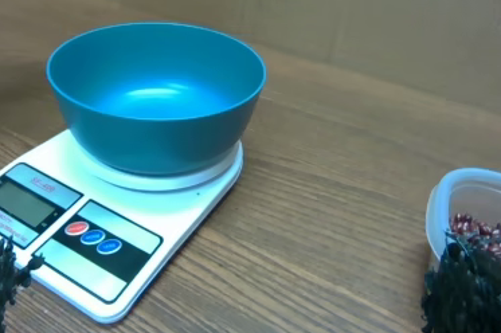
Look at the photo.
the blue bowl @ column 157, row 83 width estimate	135 mm.
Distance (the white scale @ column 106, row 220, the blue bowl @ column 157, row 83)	155 mm.
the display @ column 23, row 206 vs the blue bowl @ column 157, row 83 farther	The blue bowl.
